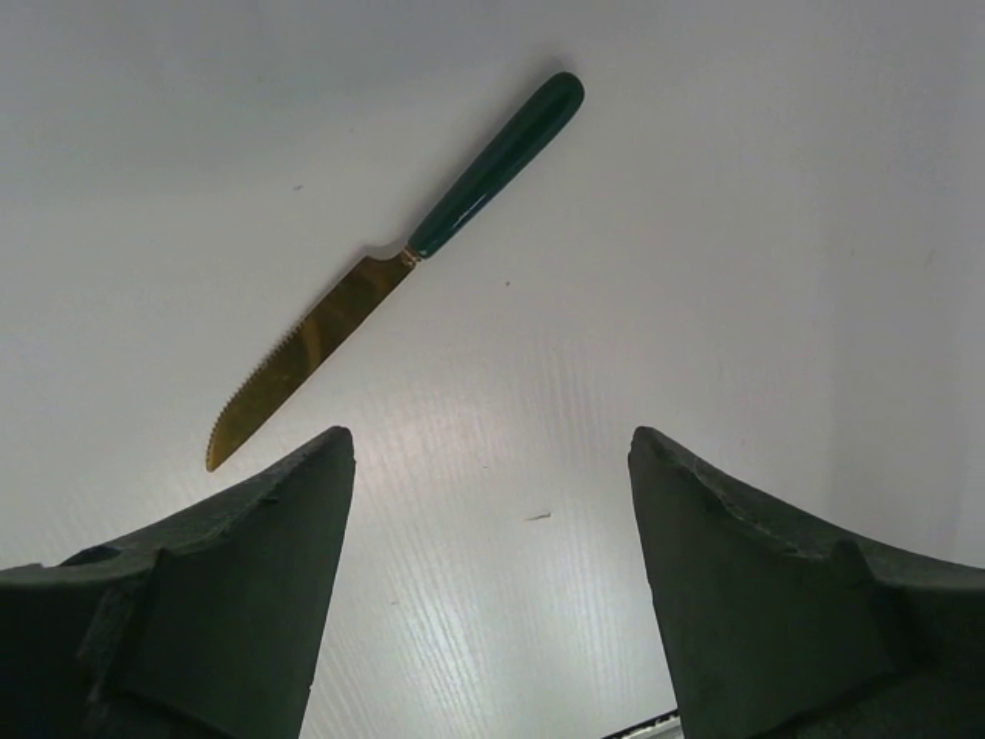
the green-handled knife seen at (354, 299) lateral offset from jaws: 5 centimetres left
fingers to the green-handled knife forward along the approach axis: 8 centimetres
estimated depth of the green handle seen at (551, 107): 21 centimetres
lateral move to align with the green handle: 2 centimetres right
